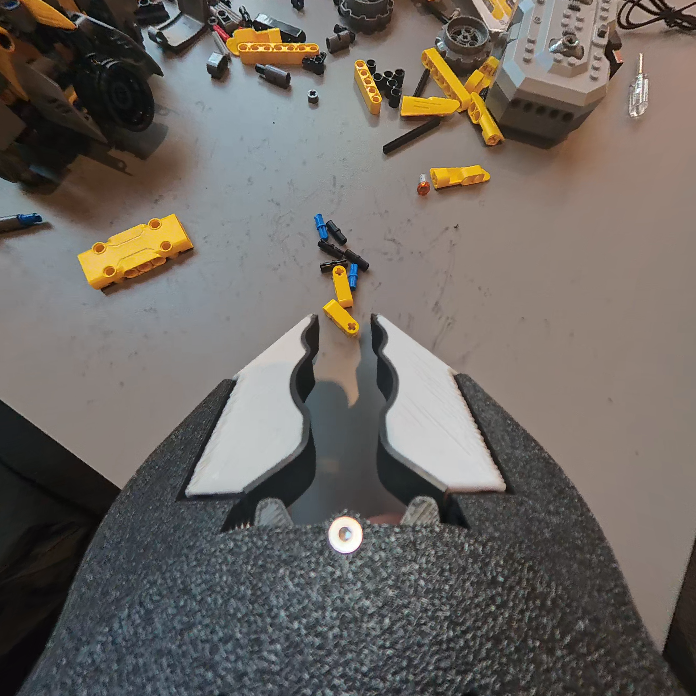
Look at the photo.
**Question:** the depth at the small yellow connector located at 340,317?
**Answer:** 159 mm

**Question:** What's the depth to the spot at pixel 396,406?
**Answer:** 84 mm

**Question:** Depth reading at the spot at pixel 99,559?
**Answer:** 52 mm

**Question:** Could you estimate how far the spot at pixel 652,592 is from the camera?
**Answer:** 139 mm

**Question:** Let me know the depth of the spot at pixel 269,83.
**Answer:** 205 mm

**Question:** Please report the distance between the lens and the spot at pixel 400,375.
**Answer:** 96 mm

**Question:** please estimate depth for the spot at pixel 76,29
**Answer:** 135 mm

